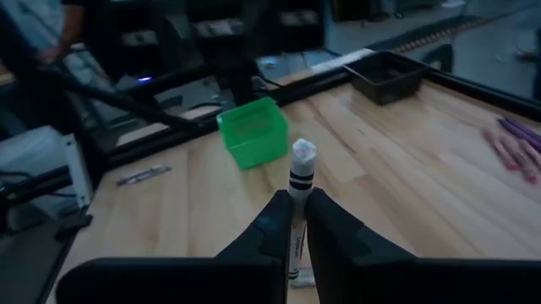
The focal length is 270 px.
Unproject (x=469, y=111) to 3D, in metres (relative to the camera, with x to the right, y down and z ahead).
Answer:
(0.326, -0.069, 0.450)

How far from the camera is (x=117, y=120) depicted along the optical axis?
3476mm

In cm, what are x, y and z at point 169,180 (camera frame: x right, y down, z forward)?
(-19.6, 5.1, 51.9)

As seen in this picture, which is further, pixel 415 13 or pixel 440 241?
pixel 415 13

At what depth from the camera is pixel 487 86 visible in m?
0.471

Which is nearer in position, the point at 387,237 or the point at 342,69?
the point at 387,237

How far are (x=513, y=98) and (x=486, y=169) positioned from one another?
0.552ft

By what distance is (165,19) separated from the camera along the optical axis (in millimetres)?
230

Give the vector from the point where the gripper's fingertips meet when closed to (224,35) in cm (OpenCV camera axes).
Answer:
(-5.4, -12.4, 13.7)

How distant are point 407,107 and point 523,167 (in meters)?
0.211

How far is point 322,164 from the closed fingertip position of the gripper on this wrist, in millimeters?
338

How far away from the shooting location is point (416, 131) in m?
0.446

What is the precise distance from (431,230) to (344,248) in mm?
290

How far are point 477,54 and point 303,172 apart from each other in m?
3.014

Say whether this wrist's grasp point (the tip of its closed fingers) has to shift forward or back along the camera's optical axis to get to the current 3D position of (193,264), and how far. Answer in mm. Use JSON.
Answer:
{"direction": "back", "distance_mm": 75}

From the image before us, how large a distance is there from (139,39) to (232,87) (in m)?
0.375

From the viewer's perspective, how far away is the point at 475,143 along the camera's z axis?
38.8 centimetres

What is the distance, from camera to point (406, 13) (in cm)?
394.4

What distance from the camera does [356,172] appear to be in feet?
1.331

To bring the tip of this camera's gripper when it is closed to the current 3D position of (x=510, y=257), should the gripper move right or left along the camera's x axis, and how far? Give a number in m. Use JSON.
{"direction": "right", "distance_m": 0.214}

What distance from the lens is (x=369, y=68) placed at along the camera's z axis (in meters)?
0.649

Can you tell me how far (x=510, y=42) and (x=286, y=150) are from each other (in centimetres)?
296.3

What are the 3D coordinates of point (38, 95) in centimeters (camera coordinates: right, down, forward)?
(-43.8, -10.9, 50.6)

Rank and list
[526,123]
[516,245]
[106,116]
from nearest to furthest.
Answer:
1. [516,245]
2. [526,123]
3. [106,116]

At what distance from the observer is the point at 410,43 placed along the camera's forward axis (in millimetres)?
2967

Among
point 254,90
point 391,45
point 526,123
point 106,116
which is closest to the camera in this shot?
point 526,123

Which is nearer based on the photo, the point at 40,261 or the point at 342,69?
the point at 40,261
